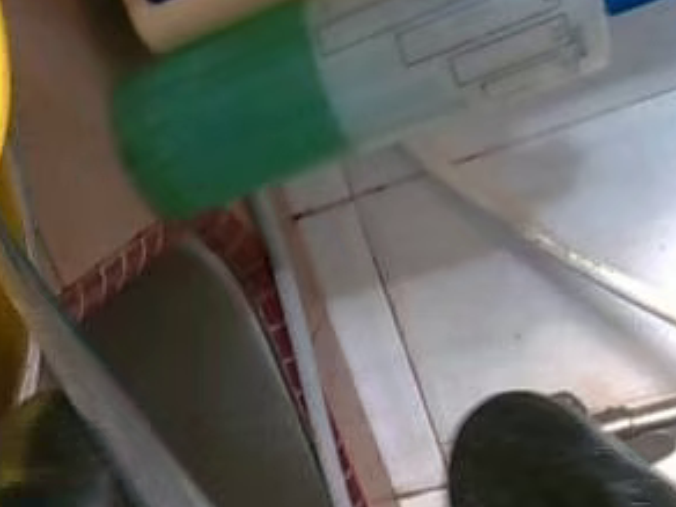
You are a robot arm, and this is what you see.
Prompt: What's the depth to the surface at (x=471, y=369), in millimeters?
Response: The camera is 548 mm from the surface at (x=471, y=369).

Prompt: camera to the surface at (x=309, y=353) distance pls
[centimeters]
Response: About 46.7 cm.

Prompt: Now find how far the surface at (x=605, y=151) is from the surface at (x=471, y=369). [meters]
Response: I'd say 0.140 m.

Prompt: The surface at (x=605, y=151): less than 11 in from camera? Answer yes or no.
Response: No

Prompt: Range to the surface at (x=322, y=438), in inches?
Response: 18.7 in.

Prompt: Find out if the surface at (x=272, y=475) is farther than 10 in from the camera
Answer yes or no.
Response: Yes

